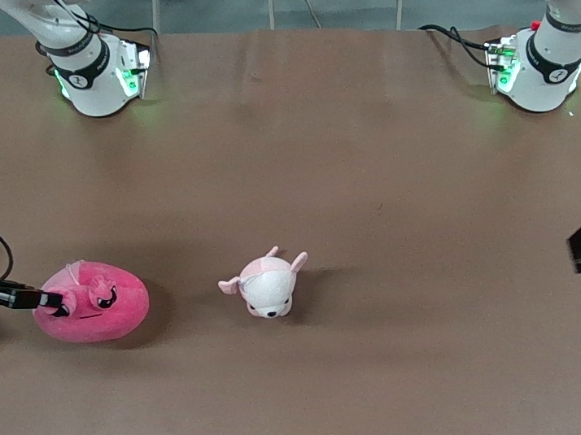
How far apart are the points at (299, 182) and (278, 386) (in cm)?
46.2
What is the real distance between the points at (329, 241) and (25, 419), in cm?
70.6
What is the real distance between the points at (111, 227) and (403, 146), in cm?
68.9
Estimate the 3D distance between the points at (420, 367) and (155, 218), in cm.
65.9
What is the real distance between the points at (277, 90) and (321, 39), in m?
0.187
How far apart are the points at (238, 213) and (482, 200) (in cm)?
54.5
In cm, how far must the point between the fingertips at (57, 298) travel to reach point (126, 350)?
26.3
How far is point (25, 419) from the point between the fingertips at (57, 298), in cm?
34.7
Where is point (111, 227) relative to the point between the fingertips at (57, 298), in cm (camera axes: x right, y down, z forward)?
-4.1, -14.5, 33.2
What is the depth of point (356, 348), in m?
1.083
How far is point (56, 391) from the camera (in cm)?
106.5
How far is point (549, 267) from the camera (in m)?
1.136
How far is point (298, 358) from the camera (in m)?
1.080
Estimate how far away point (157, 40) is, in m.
1.374
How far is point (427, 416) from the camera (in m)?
1.032
